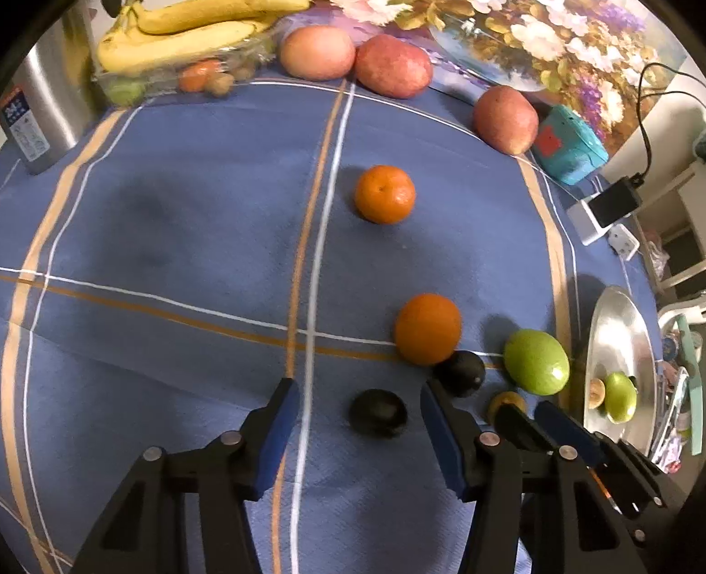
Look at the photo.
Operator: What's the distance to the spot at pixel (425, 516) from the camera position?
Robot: 11.4 cm.
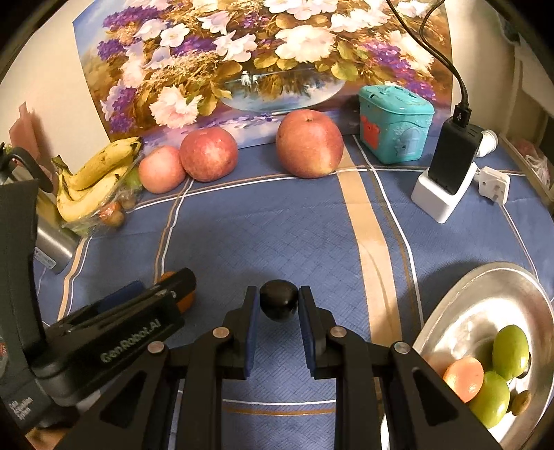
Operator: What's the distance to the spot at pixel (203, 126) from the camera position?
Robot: 26.9 cm.
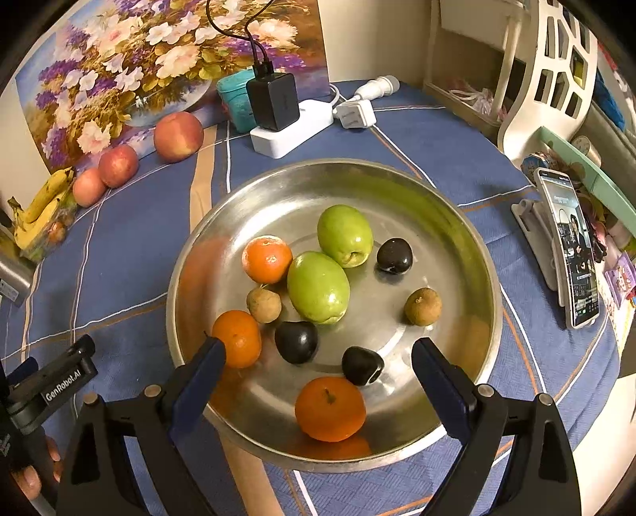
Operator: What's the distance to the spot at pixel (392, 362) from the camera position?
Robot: 15.0 cm.
